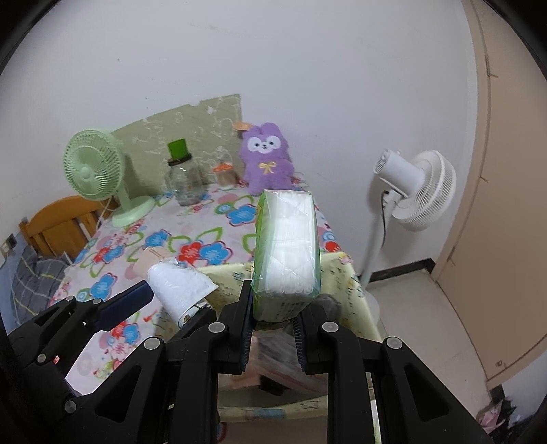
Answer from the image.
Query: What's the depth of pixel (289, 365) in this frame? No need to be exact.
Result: Around 0.17 m.
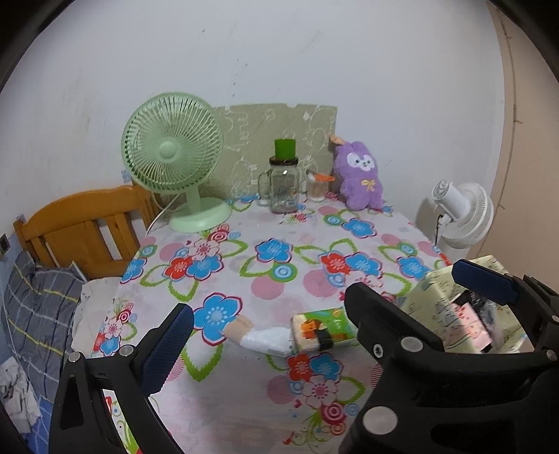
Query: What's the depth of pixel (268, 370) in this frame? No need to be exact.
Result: Around 0.23 m.
